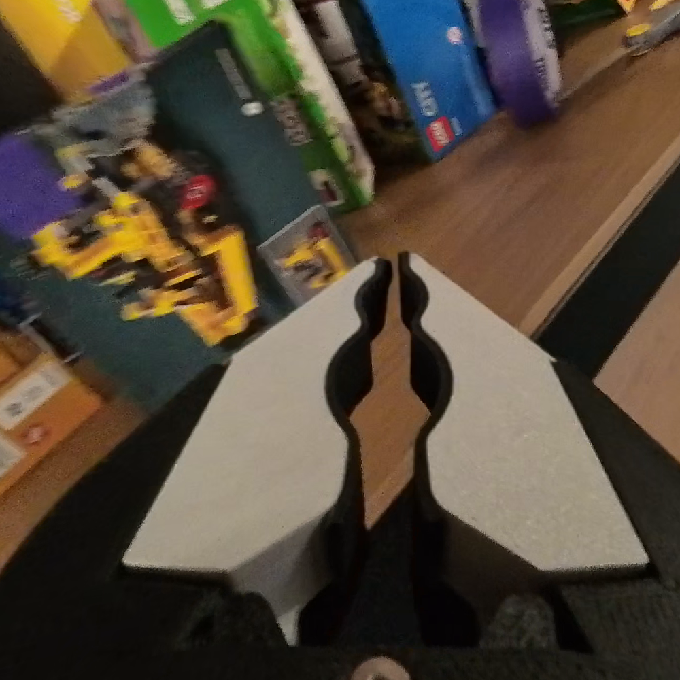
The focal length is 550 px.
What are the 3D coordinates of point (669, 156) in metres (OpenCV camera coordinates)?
(0.167, -0.094, 0.254)

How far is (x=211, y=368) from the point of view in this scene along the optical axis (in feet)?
0.322

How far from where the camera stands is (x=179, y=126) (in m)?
0.216

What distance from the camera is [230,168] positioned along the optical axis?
230 millimetres

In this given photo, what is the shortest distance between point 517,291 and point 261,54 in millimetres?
225

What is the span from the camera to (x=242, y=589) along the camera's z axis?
0.067 metres

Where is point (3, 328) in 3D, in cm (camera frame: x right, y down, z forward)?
(-21.6, -1.1, 38.4)

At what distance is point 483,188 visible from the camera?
32.2 cm

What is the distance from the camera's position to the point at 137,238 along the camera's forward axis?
224mm

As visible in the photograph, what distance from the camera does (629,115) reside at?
0.299m

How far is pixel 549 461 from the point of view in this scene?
7.6 cm

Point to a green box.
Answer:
[240, 24]

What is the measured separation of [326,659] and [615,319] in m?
0.245

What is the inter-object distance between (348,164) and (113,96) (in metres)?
0.195
